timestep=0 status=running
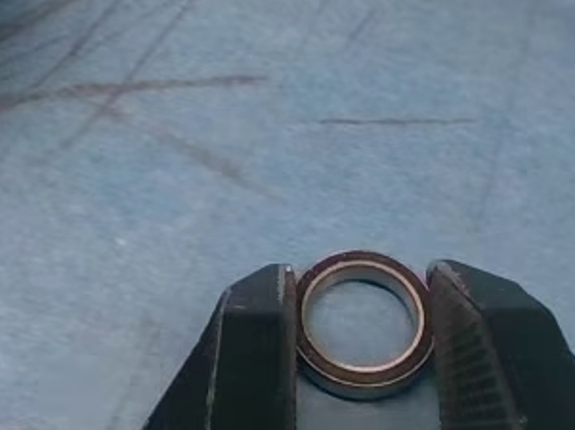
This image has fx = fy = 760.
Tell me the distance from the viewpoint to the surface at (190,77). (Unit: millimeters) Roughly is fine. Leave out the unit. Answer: 128
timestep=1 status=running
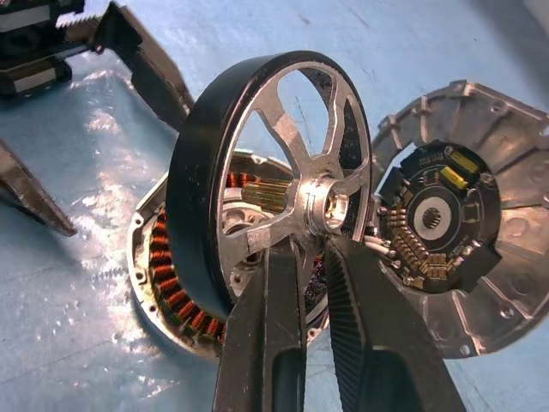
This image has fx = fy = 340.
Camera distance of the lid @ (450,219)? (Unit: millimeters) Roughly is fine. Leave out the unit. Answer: 119
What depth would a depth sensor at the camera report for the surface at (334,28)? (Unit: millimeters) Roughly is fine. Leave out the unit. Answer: 299
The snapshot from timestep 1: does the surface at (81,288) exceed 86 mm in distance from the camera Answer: Yes
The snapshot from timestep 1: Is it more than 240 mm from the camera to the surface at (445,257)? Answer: No
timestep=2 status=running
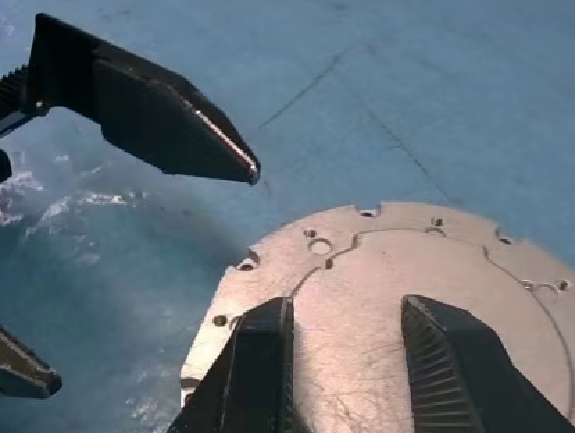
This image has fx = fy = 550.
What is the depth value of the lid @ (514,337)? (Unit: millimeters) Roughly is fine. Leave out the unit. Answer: 105
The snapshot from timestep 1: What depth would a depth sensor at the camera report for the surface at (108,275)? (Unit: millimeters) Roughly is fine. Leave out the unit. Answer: 153
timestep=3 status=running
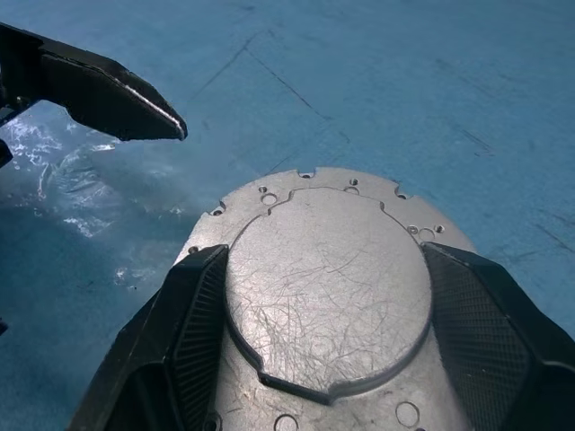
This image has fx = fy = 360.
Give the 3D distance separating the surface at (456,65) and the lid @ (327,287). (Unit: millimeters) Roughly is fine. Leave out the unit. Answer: 197
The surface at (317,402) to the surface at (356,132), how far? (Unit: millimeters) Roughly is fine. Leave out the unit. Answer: 147
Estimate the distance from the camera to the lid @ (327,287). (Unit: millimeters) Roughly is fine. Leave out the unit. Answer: 94
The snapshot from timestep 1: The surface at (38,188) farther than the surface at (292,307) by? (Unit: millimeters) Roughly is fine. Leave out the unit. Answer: 58
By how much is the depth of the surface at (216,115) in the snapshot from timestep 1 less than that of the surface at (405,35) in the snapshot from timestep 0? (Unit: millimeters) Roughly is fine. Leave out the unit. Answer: 54
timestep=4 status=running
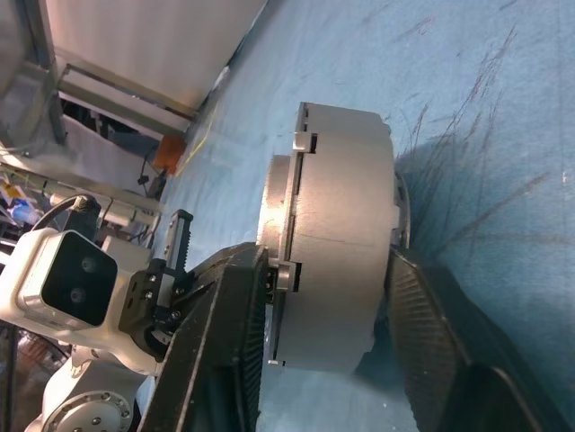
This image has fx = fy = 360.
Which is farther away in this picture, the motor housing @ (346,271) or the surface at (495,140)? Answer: surface at (495,140)
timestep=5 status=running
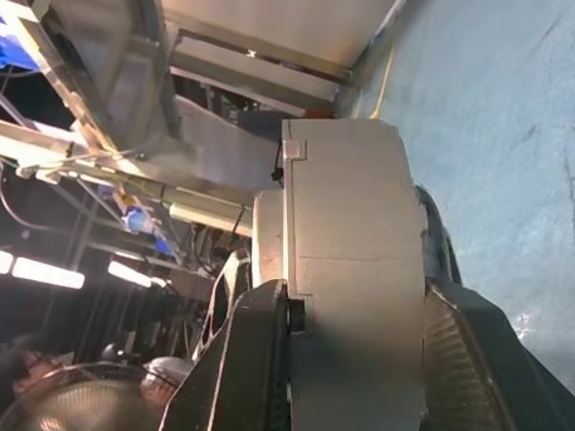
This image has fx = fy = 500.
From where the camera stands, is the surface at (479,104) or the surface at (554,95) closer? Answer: surface at (554,95)
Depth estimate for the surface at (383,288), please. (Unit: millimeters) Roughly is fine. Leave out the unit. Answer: 92
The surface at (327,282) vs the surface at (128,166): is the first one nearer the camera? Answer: Yes
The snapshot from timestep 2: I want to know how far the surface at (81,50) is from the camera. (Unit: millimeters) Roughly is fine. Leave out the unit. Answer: 153
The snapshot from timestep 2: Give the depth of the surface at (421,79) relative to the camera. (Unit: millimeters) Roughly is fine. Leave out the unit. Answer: 285
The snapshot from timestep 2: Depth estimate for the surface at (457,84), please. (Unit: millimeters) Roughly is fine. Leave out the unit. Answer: 282
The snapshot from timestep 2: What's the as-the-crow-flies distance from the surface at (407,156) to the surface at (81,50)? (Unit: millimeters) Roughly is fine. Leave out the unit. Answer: 144
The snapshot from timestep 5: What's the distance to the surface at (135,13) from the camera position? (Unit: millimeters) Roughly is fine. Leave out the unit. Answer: 932
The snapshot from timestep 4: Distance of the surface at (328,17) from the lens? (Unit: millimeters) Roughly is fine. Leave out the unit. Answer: 338
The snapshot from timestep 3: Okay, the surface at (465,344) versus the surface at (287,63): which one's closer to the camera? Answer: surface at (465,344)
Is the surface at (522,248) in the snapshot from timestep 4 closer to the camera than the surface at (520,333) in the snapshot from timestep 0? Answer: No
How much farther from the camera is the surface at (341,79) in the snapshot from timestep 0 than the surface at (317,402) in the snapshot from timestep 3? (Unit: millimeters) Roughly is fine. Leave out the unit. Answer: 51
